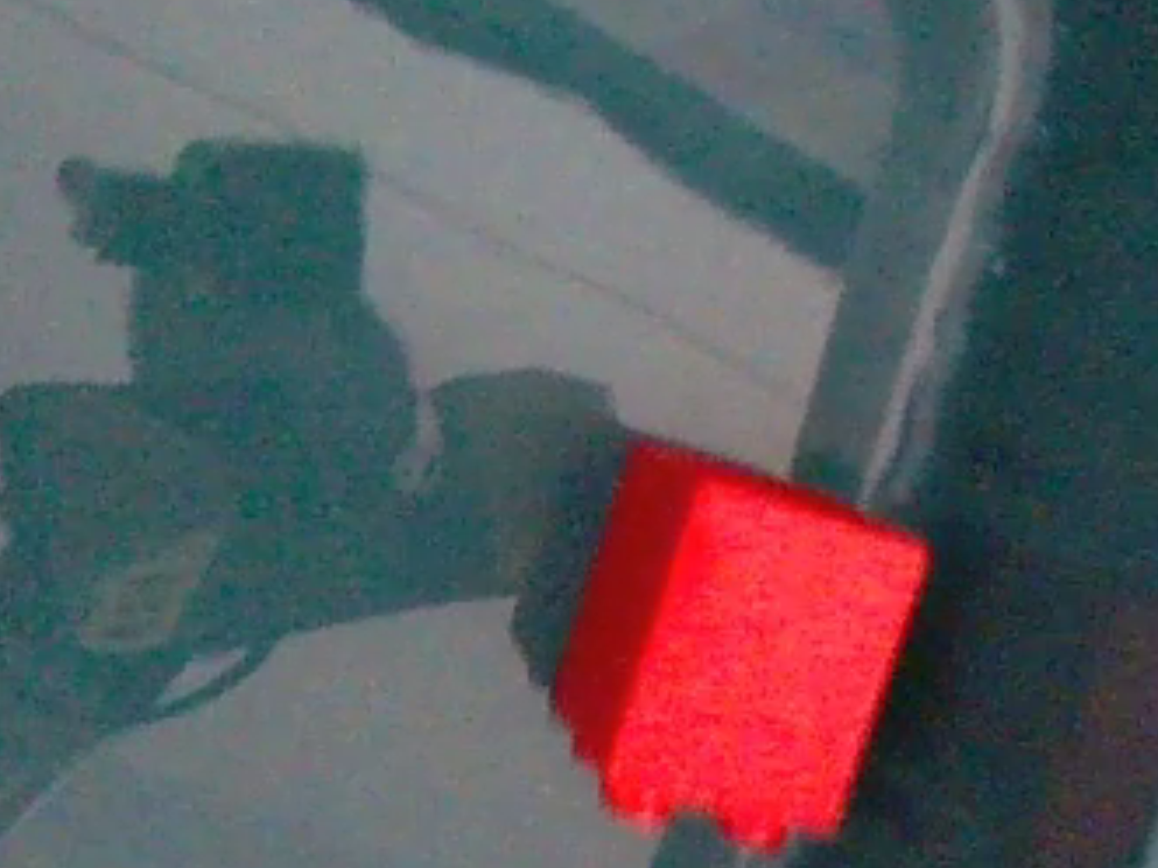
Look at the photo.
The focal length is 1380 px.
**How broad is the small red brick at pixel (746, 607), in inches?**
Close to 1.6 inches.

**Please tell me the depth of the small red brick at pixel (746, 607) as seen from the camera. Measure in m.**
Roughly 0.164 metres.

